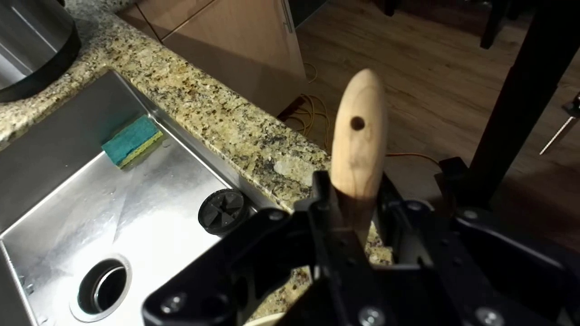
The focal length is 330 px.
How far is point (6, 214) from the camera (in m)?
0.643
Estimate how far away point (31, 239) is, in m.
0.635
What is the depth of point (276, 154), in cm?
42.7
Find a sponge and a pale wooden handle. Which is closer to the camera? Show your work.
Sponge: at (132, 139), depth ≈ 69.4 cm
Pale wooden handle: at (360, 145), depth ≈ 13.7 cm
Comparison: 13.7 < 69.4
Answer: pale wooden handle
